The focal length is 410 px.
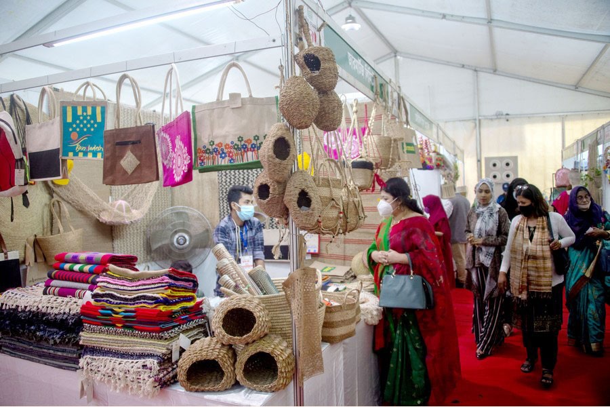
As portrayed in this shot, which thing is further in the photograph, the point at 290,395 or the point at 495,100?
the point at 495,100

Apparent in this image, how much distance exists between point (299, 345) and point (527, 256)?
2291 mm

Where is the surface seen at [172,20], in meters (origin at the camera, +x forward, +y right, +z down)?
(5.50, -1.77, -2.44)

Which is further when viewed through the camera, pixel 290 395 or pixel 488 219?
pixel 488 219

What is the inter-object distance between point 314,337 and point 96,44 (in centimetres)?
528

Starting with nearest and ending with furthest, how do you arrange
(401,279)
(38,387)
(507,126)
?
(38,387) < (401,279) < (507,126)

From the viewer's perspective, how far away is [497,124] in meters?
11.2

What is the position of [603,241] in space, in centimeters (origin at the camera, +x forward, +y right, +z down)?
(364, 264, 34)

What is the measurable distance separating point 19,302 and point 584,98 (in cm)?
1216

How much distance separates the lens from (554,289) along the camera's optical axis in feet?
10.2

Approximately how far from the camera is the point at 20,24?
171 inches

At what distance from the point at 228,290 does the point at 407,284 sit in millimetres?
1306

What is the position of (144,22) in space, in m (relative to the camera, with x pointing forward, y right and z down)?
(2.29, -0.89, -1.00)

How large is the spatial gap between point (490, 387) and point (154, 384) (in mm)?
2597

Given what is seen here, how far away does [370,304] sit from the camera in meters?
2.89

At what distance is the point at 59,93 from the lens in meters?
3.45

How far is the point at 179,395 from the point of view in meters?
1.63

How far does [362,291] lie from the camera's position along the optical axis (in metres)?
3.29

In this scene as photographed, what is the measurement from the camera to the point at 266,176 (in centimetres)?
151

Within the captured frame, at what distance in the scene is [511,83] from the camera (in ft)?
36.0

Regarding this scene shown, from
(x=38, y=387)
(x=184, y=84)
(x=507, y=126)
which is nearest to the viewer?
(x=38, y=387)

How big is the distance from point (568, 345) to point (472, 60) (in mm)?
8345

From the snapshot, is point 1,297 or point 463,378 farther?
point 463,378
